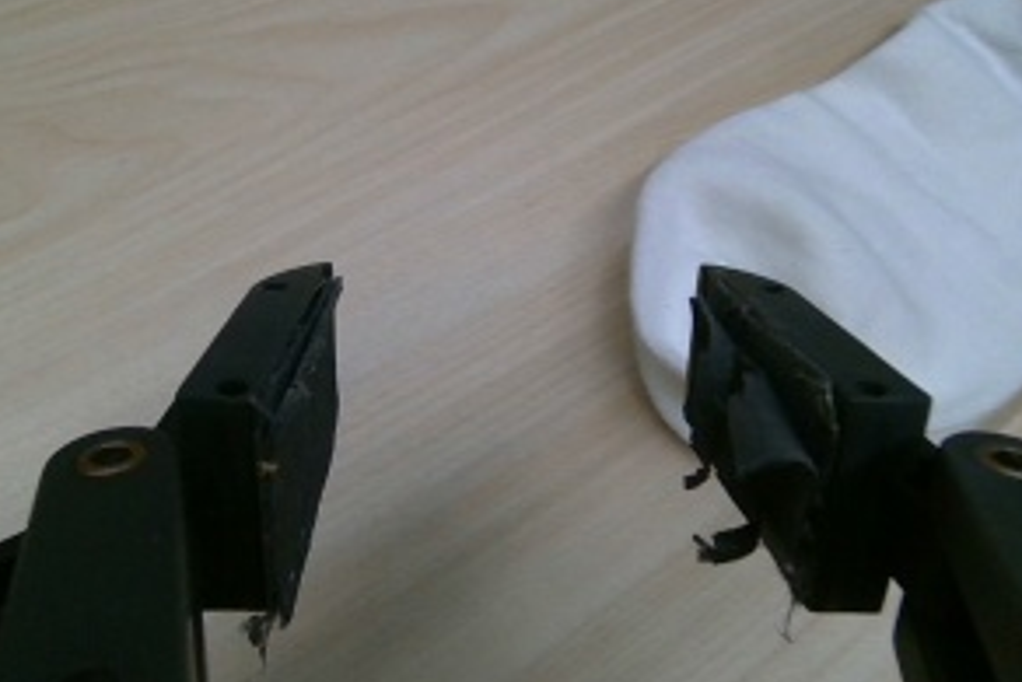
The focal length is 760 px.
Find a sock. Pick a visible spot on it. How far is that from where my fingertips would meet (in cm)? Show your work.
Where the fingertips would meet: at (516, 337), depth ≈ 11.4 cm
Sock: at (953, 190), depth ≈ 18.2 cm
Forward = object depth - fingertip depth = 18.2 - 11.4 = 6.8 cm
Right of the fingertips ≈ 11.2 cm
Down from the fingertips ≈ -3.1 cm
Total distance = sqrt(forward^2 + right^2 + down^2) = sqrt(6.8^2 + 11.2^2 + (-3.1)^2) = 13.5 cm
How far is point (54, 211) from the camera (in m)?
0.15
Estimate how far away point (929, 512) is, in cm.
6.8
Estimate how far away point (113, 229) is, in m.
0.15
